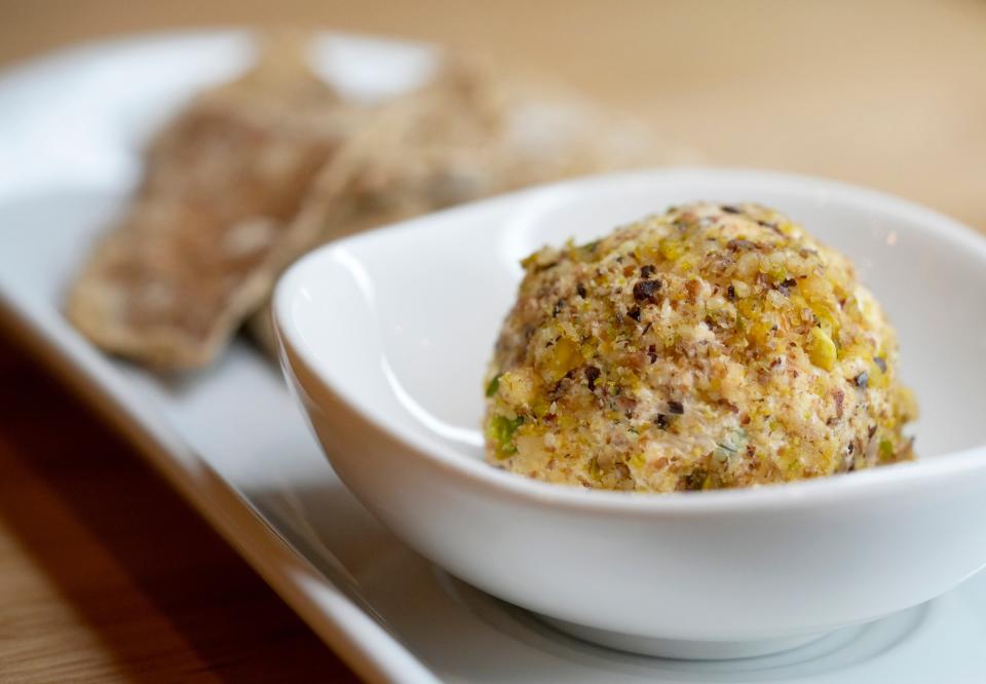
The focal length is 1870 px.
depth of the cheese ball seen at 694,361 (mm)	256
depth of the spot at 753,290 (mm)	263
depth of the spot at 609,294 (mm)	267
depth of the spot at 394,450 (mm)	247
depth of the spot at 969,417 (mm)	296
